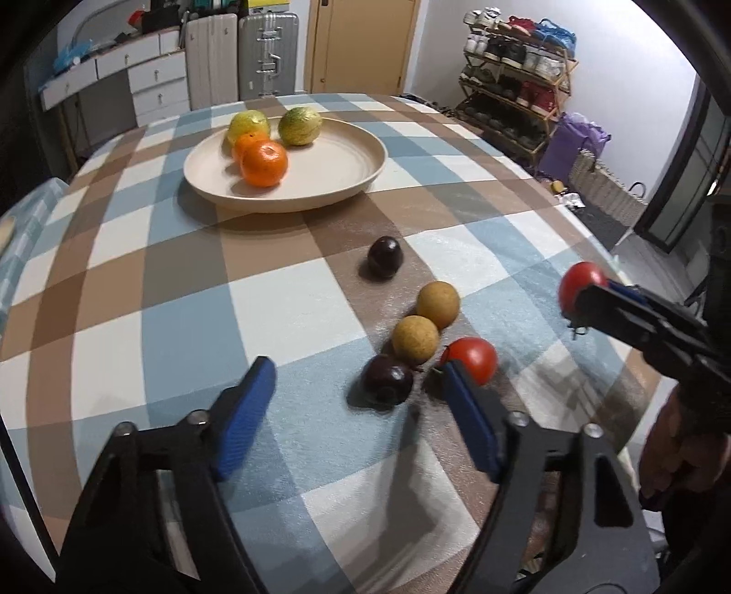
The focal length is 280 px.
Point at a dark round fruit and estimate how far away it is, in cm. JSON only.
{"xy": [387, 380], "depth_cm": 12.1}
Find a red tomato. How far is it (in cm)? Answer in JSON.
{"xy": [478, 355], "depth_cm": 12.8}
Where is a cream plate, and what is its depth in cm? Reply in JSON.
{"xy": [328, 170], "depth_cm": 26.4}
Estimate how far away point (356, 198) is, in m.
0.24
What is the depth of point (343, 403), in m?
0.13
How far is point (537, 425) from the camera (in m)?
0.07
